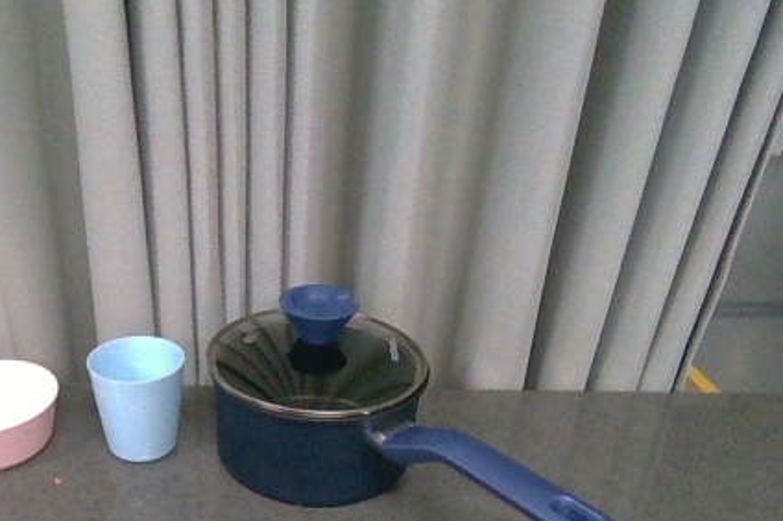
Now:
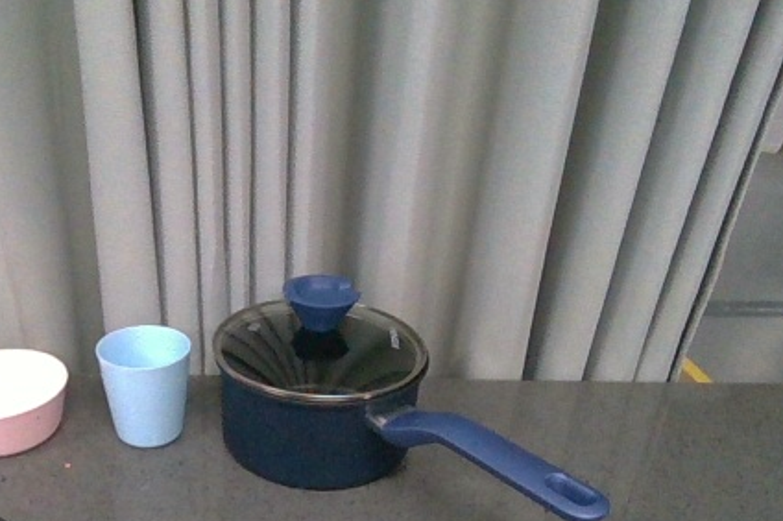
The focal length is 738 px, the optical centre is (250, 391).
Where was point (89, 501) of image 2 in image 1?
[80, 519]
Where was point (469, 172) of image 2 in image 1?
[471, 178]
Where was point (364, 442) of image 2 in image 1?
[363, 458]
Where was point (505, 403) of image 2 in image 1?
[506, 415]
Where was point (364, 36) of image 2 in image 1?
[363, 38]
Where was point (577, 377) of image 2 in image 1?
[579, 387]
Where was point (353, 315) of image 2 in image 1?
[352, 325]
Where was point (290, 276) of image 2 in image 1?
[287, 285]
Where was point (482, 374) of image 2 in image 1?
[483, 383]
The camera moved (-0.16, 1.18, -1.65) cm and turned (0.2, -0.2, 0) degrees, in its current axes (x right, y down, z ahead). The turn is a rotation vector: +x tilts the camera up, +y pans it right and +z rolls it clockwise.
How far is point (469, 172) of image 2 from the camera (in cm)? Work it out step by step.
In image 1: (471, 178)
Lens distortion: small
With the camera's turn undone = (471, 178) rotated by (-0.2, 0.2, 0) degrees = (474, 181)
Disparity in y = 181 - 172 = 9 px, too small to triangulate
Depth by eye: about 66.7 cm
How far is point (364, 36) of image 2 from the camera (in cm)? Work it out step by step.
In image 1: (363, 38)
Lens distortion: small
With the camera's turn undone = (363, 38) rotated by (-0.2, 0.2, 0) degrees = (365, 41)
Disparity in y = 41 - 36 = 5 px, too small to triangulate
Depth by eye: about 60.2 cm
